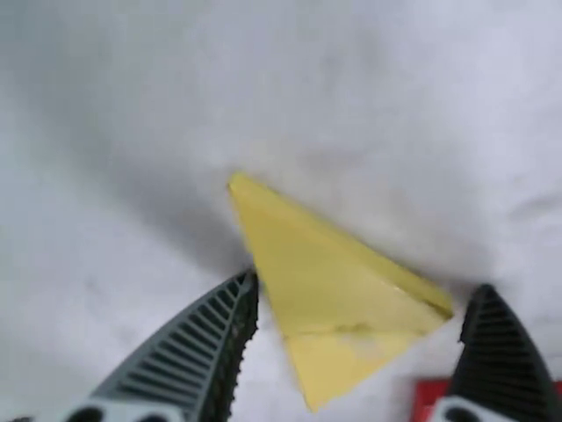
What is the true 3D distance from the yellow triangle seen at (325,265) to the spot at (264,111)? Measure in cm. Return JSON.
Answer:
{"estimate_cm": 4.3}
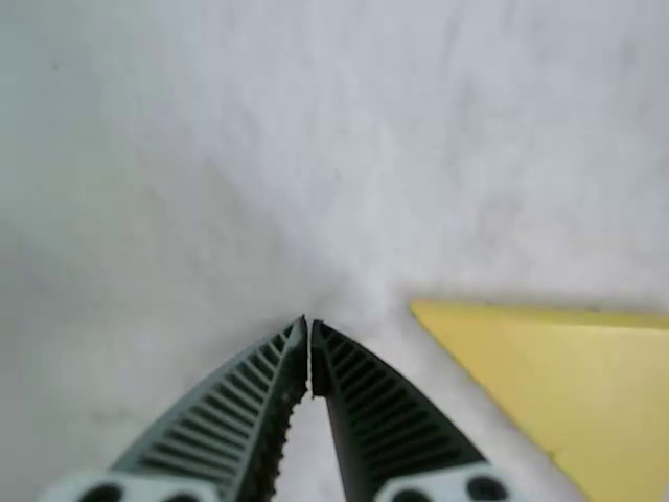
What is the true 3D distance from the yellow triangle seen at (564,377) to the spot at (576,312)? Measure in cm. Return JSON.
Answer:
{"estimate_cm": 1.7}
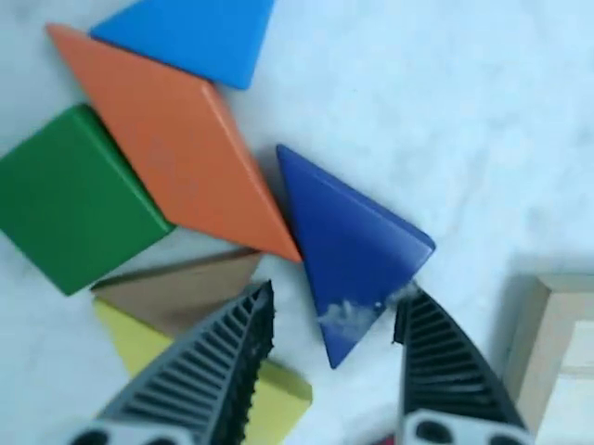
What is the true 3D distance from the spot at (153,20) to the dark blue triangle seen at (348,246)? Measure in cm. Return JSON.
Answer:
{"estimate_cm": 6.3}
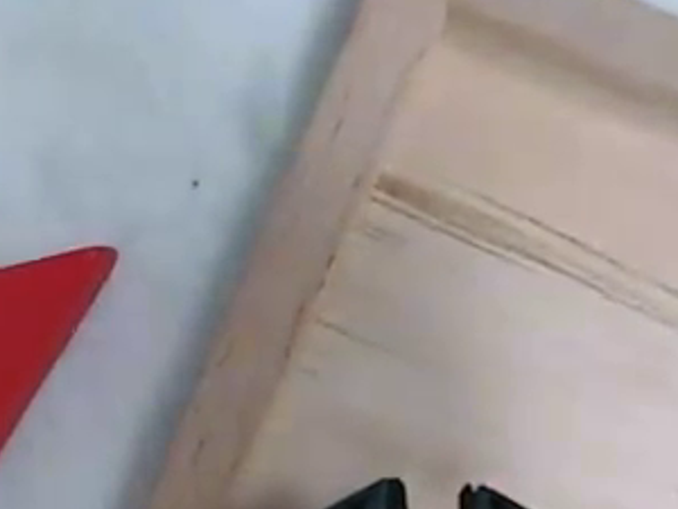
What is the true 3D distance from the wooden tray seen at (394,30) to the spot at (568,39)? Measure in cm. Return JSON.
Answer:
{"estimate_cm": 2.3}
